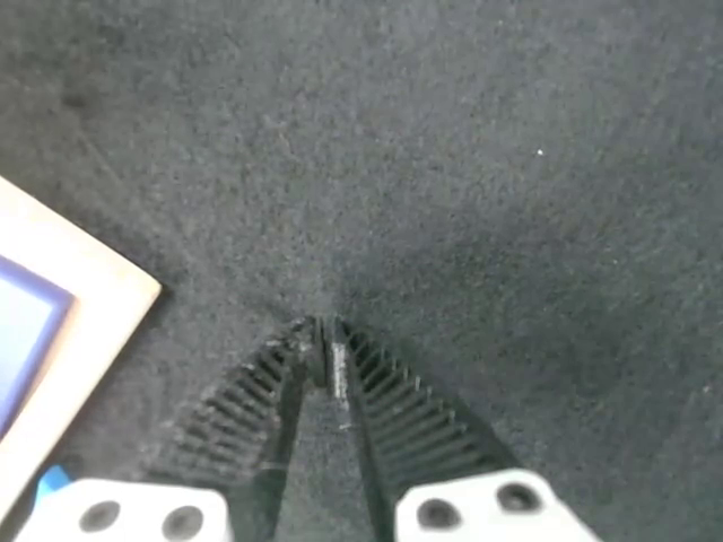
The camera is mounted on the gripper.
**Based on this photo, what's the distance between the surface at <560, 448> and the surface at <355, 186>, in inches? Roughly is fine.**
about 4 inches

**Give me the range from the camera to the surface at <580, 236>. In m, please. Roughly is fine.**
about 0.12 meters

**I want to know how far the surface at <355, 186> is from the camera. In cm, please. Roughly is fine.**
about 12 centimeters

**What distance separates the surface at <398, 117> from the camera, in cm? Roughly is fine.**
about 12 centimeters

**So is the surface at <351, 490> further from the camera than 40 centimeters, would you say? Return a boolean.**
false

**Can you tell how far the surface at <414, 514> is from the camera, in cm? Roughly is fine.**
about 7 centimeters

